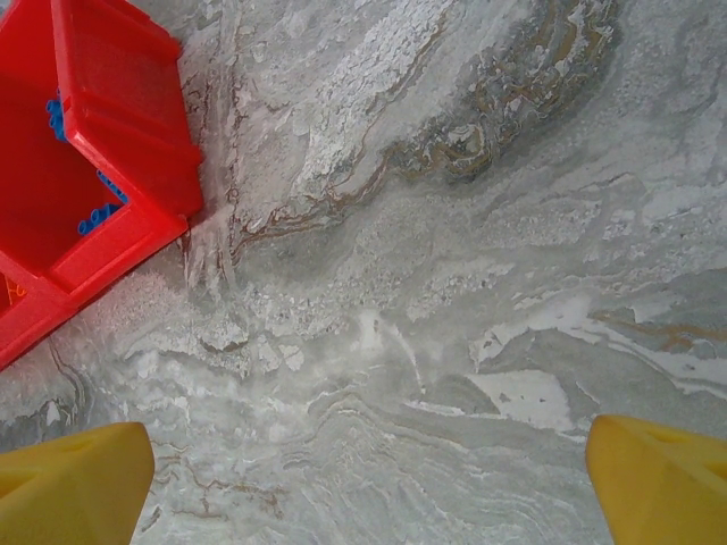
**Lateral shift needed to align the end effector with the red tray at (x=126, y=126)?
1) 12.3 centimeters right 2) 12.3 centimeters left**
2

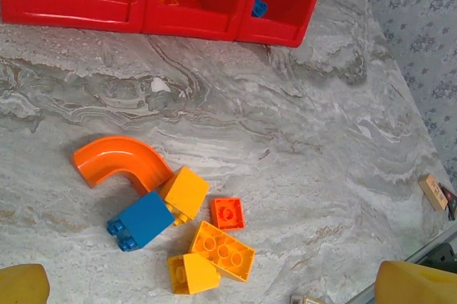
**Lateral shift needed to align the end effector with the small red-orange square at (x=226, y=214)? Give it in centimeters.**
1.8 centimeters right

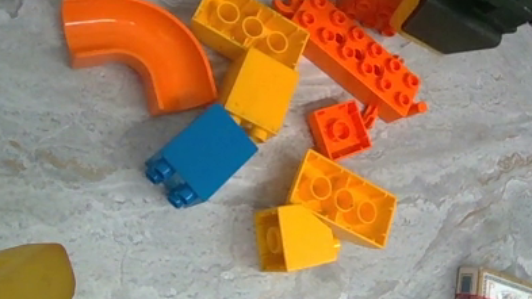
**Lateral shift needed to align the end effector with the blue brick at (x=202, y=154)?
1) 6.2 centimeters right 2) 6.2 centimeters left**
2

